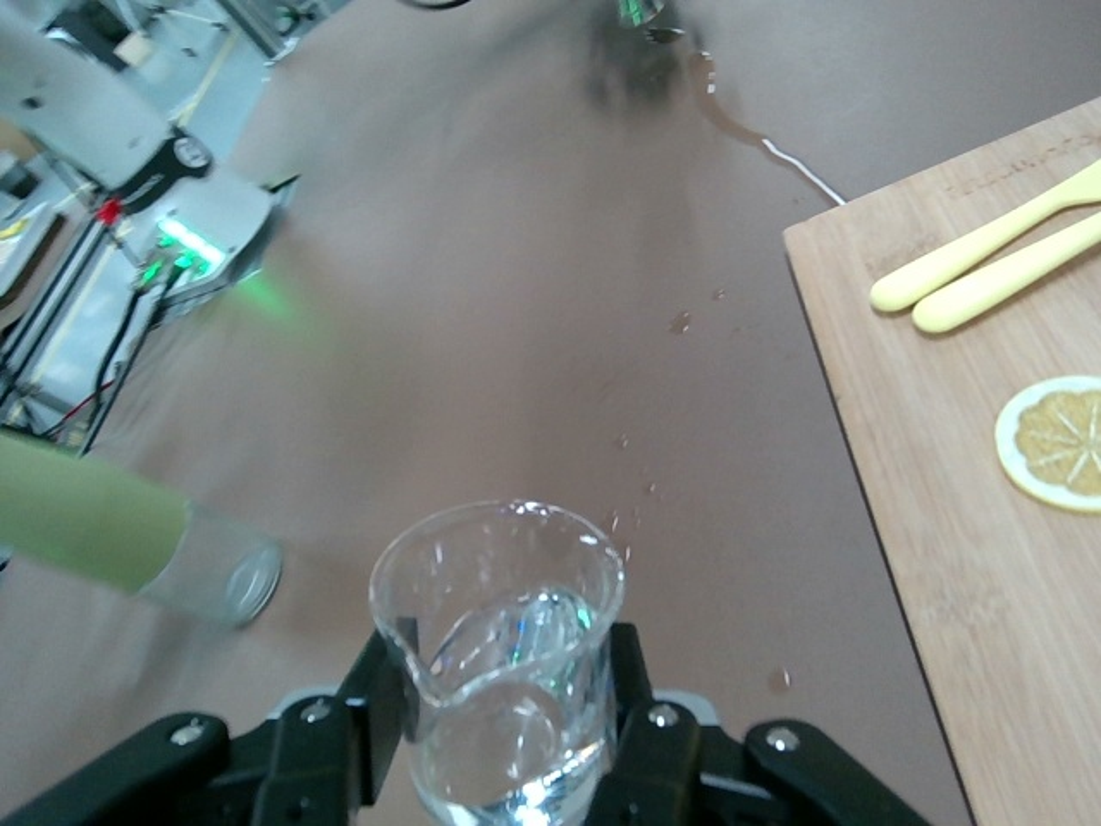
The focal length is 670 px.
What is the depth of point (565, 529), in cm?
20.6
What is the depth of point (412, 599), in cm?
17.8
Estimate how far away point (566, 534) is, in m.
0.20
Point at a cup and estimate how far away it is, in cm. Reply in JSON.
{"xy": [86, 517], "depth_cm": 40.5}
